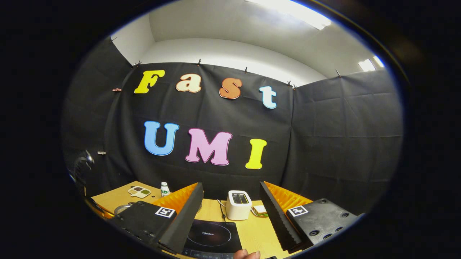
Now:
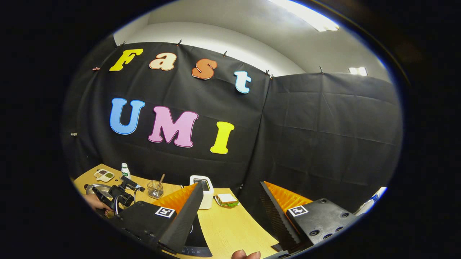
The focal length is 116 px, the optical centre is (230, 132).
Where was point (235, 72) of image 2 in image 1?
[260, 88]
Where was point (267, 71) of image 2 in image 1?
[289, 82]
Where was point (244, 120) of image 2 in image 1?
[275, 134]
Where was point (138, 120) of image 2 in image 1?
[174, 142]
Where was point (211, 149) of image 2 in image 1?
[247, 166]
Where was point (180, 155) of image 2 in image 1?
[217, 173]
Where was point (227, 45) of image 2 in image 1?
[245, 59]
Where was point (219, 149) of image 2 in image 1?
[254, 164]
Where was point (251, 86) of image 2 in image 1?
[277, 101]
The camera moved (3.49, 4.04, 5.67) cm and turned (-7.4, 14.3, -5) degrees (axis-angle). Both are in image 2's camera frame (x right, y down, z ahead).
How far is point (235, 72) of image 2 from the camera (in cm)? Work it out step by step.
Match in image 1: (260, 88)
Lens distortion: too large to triangulate
Estimated depth ≈ 107.0 cm
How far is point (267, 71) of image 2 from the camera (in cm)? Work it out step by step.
Match in image 1: (289, 82)
Lens distortion: too large to triangulate
Estimated depth ≈ 134.5 cm
